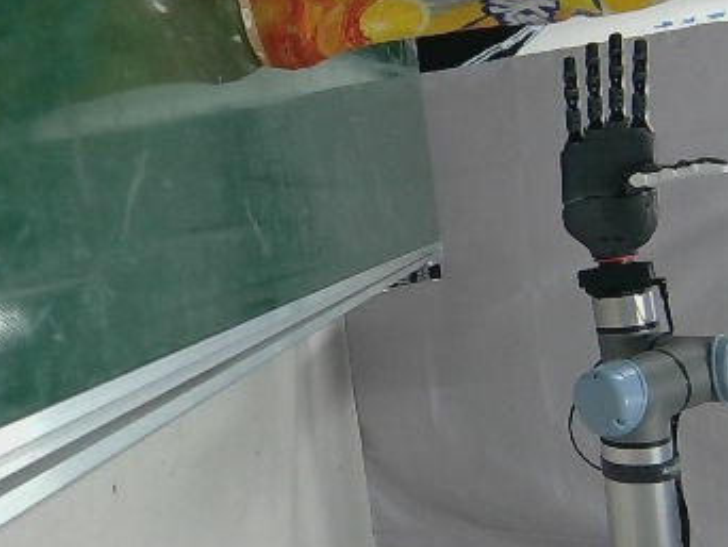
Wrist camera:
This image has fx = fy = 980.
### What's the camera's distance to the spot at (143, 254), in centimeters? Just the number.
27.8

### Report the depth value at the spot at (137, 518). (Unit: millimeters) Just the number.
739

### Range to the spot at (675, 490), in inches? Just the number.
44.2

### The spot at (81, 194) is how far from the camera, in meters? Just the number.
0.241

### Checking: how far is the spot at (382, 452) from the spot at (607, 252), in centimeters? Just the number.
59.1

